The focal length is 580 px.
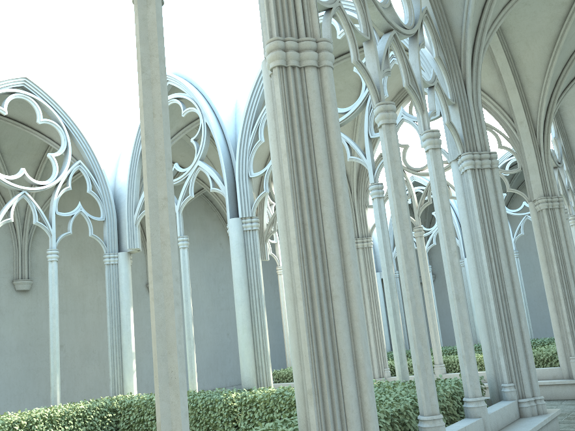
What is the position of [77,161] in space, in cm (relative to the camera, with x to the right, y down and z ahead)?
(-502, -130, 1378)

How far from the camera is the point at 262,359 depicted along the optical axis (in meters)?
10.5

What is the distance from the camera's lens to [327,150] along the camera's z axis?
4647mm

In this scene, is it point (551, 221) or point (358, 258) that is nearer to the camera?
point (551, 221)

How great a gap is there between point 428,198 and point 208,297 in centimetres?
1043

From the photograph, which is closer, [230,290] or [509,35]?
[509,35]

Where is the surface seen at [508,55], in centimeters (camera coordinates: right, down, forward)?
(459, -334, 1207)

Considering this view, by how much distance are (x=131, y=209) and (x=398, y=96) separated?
23.5 feet

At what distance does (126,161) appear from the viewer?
14596 mm

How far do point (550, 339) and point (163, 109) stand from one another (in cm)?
1849

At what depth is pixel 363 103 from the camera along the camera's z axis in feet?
32.3

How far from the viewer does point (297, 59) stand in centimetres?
474

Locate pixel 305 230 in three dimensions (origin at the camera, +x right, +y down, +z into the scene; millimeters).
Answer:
(135, 118, 4434)

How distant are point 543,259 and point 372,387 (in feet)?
30.3

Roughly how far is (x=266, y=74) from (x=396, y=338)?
5.43m

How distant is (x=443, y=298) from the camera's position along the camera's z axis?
26.4 m

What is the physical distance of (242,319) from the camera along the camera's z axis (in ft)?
34.7

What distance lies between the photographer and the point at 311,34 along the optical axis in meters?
4.94

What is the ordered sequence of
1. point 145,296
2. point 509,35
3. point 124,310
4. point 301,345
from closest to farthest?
1. point 301,345
2. point 509,35
3. point 124,310
4. point 145,296

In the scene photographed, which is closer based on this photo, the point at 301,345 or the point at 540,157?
the point at 301,345

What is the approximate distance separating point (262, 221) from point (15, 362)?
300 inches

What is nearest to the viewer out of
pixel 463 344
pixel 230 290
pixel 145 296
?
pixel 463 344

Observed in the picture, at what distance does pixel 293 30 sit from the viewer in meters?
4.89
